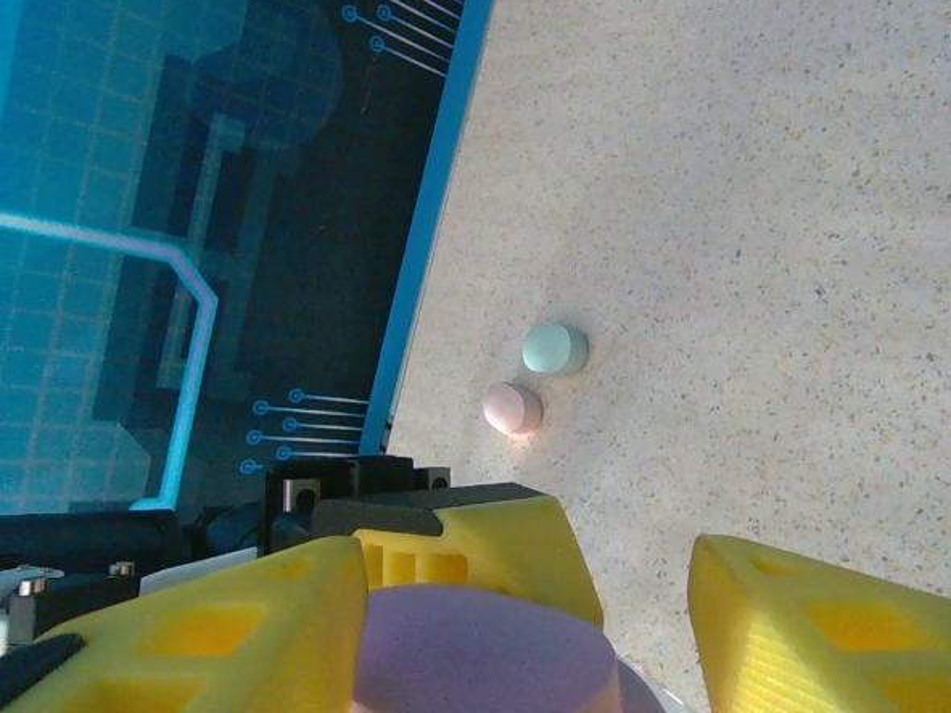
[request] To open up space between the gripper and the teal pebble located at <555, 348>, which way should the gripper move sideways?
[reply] left
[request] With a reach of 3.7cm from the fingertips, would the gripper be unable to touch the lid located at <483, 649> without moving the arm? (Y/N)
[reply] N
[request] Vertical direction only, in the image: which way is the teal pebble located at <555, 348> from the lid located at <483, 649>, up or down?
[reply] up
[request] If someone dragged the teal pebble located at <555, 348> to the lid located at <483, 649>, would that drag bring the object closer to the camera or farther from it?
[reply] closer
